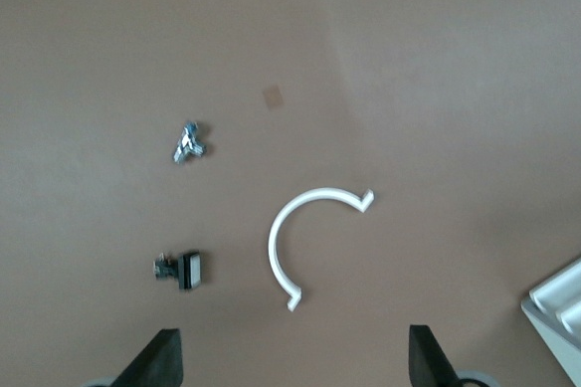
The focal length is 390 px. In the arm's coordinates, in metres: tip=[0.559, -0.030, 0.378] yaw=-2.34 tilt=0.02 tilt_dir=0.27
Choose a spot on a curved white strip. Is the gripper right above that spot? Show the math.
Curved white strip: pixel (361, 204)
Spot straight below the gripper: (319, 212)
Offset right in the picture ≈ 0.058 m
Offset up in the picture ≈ 0.012 m
Picture right, in the arm's axes = (cos(yaw), sin(yaw)) = (cos(-2.34), sin(-2.34)) = (-0.696, -0.718)
Picture up, in the arm's axes = (-sin(yaw), cos(yaw)) = (0.718, -0.696)
Move = offset right × picture right + offset up × picture up = 0.058 × (-0.696, -0.718) + 0.012 × (0.718, -0.696) = (-0.032, -0.050) m
New position = tip + move = (0.559, -0.030) + (-0.032, -0.050) = (0.527, -0.080) m
Distance to move = √((-0.032)² + (-0.050)²) = 0.059 m
Lined up (within 0.02 m)? 0.059 ≥ 0.02, so no
